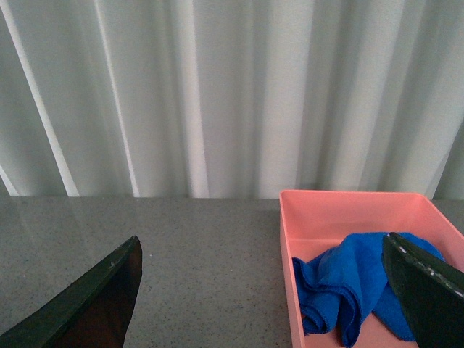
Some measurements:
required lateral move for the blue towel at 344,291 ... Right
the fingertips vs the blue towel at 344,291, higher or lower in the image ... Higher
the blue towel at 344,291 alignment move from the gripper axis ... 13.0 cm to the right, then 22.9 cm down
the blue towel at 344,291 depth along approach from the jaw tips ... 16.1 cm
